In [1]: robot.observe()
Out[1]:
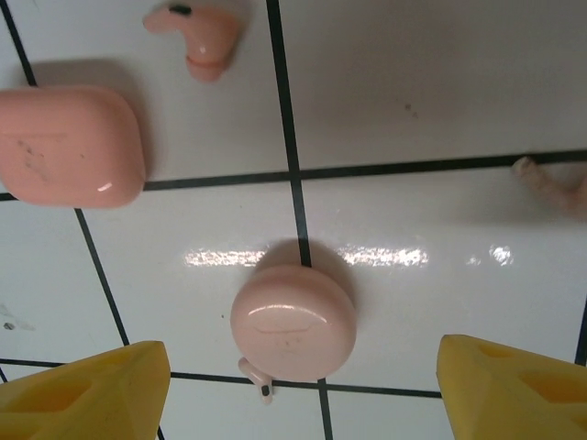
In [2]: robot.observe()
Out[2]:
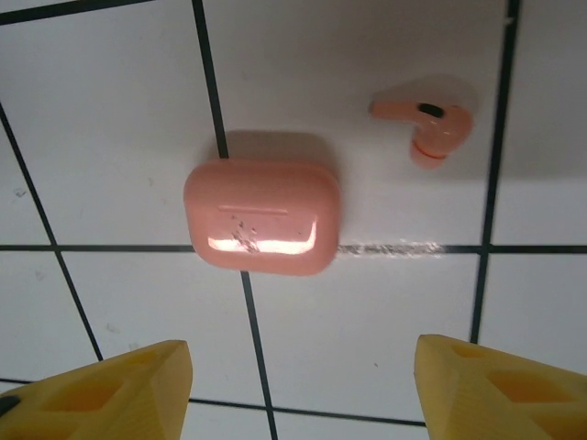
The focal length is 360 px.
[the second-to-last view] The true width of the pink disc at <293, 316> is 49 mm.
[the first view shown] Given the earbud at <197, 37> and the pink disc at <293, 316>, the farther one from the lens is the pink disc.
